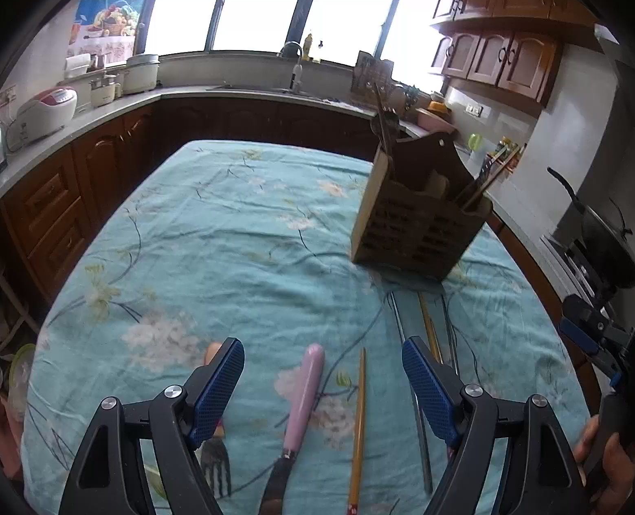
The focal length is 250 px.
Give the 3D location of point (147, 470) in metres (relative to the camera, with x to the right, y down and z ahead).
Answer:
(-0.126, 0.151, 0.110)

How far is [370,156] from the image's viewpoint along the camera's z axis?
1.23 meters

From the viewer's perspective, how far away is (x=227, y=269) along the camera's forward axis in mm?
295

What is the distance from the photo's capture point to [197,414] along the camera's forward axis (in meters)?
0.06

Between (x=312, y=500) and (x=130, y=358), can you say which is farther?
(x=130, y=358)

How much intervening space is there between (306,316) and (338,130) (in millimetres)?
1136

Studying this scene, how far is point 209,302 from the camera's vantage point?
10.11 inches

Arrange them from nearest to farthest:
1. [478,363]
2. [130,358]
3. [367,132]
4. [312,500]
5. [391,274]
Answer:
[312,500], [130,358], [478,363], [391,274], [367,132]

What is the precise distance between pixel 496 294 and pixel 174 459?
1.486 feet

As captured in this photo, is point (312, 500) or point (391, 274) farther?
point (391, 274)

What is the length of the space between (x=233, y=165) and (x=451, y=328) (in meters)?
0.48

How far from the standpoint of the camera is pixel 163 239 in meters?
0.30

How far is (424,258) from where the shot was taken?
1.088 feet

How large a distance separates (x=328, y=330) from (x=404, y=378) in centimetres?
9.2

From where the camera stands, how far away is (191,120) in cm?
112.1

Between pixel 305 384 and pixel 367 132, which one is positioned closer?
pixel 305 384

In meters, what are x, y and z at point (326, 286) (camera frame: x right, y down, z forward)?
(0.010, 0.034, 0.311)

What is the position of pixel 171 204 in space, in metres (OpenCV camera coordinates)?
(-0.229, -0.087, 0.360)

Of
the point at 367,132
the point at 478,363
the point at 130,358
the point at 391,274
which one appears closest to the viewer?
the point at 130,358

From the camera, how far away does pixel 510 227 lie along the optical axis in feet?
2.04

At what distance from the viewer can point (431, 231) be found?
0.30 metres

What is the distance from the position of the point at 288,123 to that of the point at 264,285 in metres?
1.10

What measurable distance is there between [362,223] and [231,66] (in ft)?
6.02
